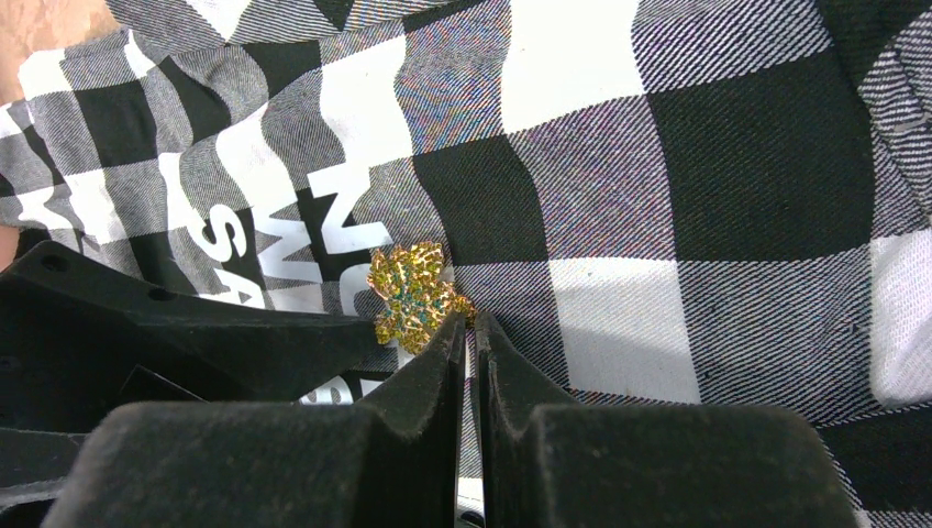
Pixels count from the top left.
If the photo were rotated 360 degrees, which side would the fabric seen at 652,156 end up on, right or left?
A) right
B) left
A
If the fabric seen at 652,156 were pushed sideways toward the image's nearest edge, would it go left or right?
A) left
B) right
B
